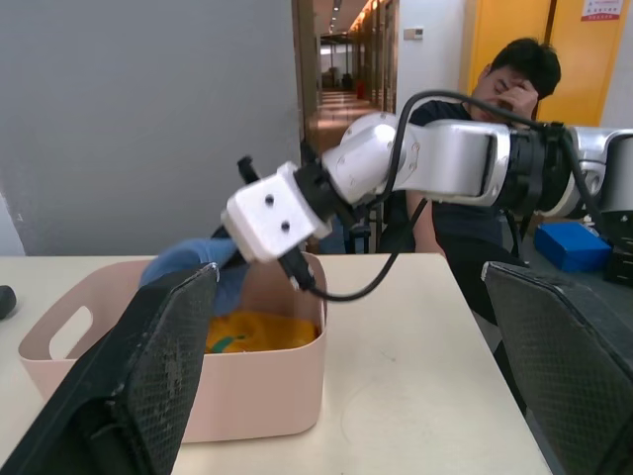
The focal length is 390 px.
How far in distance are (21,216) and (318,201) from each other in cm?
77.3

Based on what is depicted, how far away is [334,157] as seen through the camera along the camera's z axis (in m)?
0.274

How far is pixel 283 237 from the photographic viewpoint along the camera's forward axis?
25.4 cm

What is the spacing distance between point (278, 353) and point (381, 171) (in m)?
0.143

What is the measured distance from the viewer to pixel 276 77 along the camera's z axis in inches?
25.74

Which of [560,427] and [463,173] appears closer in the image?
[560,427]

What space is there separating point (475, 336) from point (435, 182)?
0.764ft

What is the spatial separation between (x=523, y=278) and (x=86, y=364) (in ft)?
0.275

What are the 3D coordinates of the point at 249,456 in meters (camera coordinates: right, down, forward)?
(-0.051, 0.174, 0.306)

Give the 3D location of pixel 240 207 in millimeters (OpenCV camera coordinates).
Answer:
(-47, -18, 247)

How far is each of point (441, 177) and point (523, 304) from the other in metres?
0.200

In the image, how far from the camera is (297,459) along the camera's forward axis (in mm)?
302

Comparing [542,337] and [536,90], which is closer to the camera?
[542,337]

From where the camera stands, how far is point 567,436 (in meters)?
0.069

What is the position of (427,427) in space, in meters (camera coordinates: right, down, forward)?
(0.094, 0.160, 0.325)

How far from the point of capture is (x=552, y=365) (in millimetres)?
73

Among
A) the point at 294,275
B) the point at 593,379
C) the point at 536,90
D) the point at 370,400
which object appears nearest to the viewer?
the point at 593,379

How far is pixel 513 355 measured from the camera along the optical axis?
0.286 ft

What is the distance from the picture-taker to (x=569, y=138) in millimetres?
253

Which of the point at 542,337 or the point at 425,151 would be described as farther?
the point at 425,151

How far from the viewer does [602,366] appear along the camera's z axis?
6.0 centimetres

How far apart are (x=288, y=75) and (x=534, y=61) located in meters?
0.728

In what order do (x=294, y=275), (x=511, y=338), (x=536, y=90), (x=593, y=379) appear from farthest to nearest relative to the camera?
(x=536, y=90), (x=294, y=275), (x=511, y=338), (x=593, y=379)
